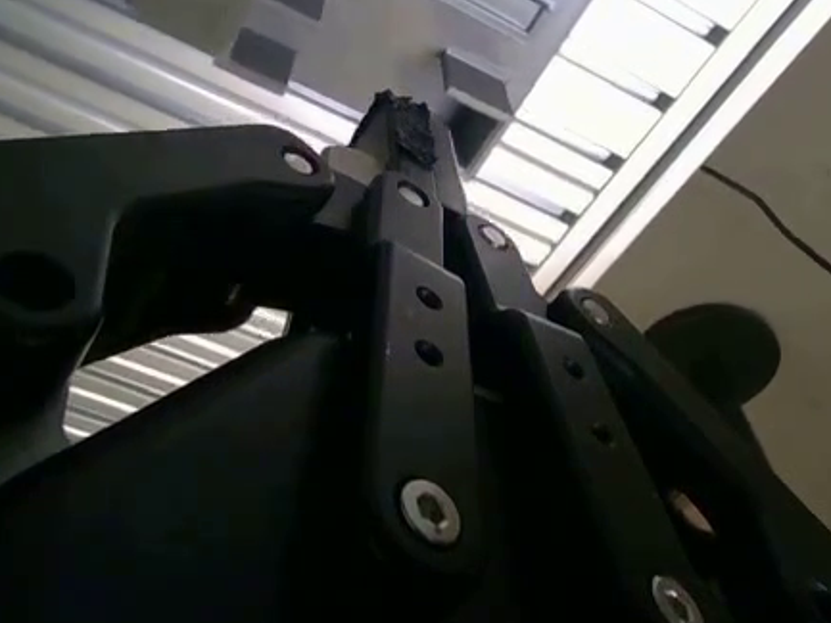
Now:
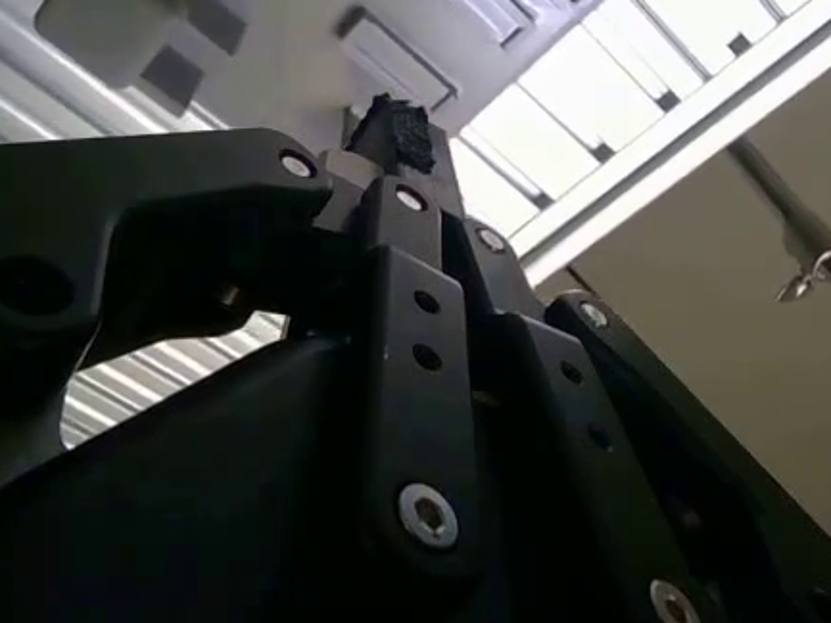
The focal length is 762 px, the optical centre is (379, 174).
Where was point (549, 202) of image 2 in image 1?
[670, 101]
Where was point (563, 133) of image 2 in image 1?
[668, 24]
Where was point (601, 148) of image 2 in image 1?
[714, 30]
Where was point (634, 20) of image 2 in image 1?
out of view
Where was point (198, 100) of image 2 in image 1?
[294, 76]
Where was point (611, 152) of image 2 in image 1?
[725, 32]
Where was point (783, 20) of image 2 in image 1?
out of view
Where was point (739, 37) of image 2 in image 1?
out of view
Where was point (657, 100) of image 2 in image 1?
out of view
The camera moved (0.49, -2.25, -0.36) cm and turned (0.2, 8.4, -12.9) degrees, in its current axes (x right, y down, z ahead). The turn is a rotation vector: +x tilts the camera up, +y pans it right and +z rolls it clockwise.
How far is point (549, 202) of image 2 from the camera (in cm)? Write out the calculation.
Match in image 1: (670, 101)
Lens distortion: small
With the camera's turn undone = (670, 101) rotated by (-0.2, -8.4, 12.9) degrees = (557, 158)
Parallax in y = 158 - 202 = -44 px
Pixels from centre = 158 - 174 = -16 px
Depth = (focal length × move down - pixels from centre × move ahead) / parallax = (762 × (-2.25) - (-16) × (-0.36)) / (-44) = (-1714.5 - 5.76) / (-44) = -1720.26 / (-44) = 39.1 cm
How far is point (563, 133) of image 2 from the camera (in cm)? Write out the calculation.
Match in image 1: (668, 24)
Lens distortion: small
With the camera's turn undone = (668, 24) rotated by (-0.2, -8.4, 12.9) degrees = (571, 86)
Parallax in y = 86 - 133 = -47 px
Pixels from centre = 86 - 174 = -88 px
Depth = (focal length × move down - pixels from centre × move ahead) / parallax = (762 × (-2.25) - (-88) × (-0.36)) / (-47) = (-1714.5 - 31.68) / (-47) = -1746.18 / (-47) = 37.2 cm
